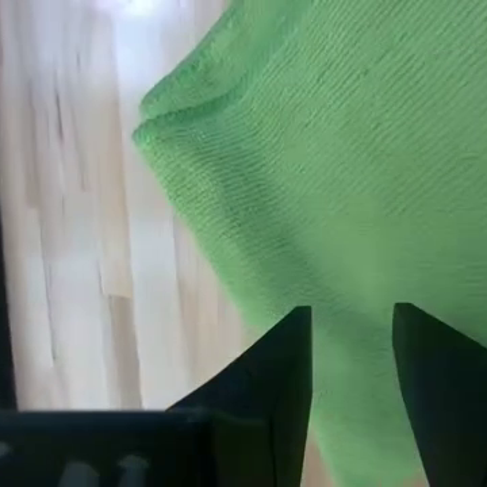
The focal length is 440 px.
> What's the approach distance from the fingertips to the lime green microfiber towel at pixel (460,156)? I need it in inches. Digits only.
0.5
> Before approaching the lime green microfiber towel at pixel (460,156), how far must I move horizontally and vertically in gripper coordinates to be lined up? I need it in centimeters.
right by 2.7, up by 4.0
